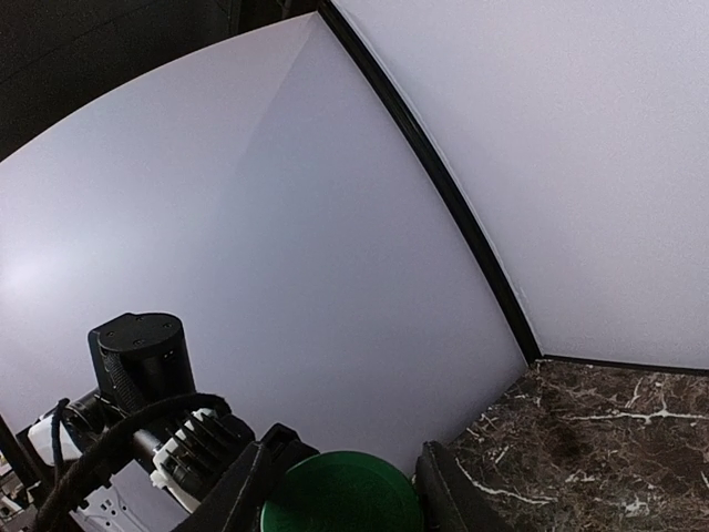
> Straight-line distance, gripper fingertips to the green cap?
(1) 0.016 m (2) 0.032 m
1
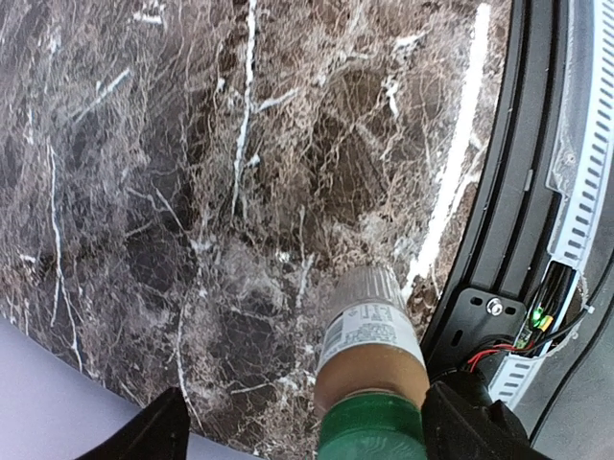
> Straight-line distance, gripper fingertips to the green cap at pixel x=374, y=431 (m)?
0.024 m.
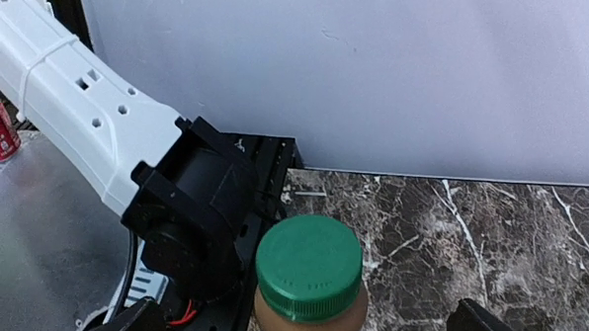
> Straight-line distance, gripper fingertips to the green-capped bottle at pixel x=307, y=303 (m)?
0.016 m.
